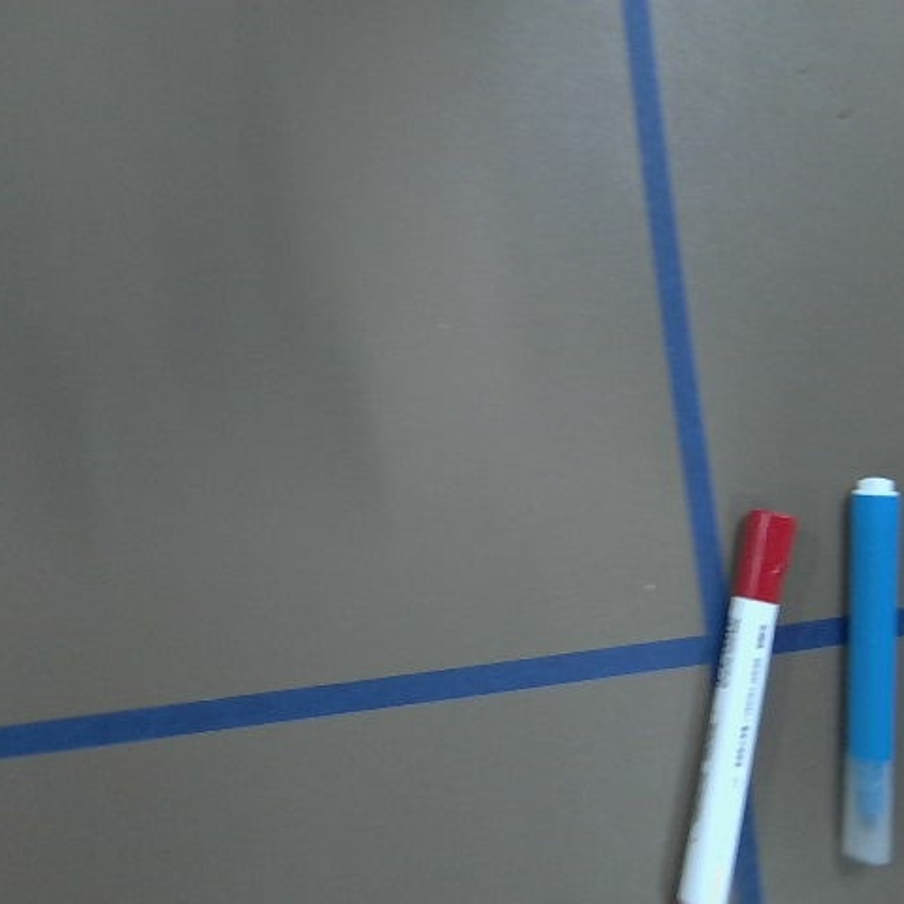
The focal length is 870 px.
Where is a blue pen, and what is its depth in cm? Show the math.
Location: (876, 507)
Endpoints: (866, 863), (876, 477)
Apparent size = sqrt((876 - 866)**2 + (863 - 477)**2) = 386 px
Real size ~ 13.4 cm
Depth = focal length * real size / apparent size = 870 * 13.4 / 386 = 30.2 cm
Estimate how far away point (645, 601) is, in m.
0.302
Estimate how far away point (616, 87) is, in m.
0.306
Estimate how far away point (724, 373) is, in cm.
30.9
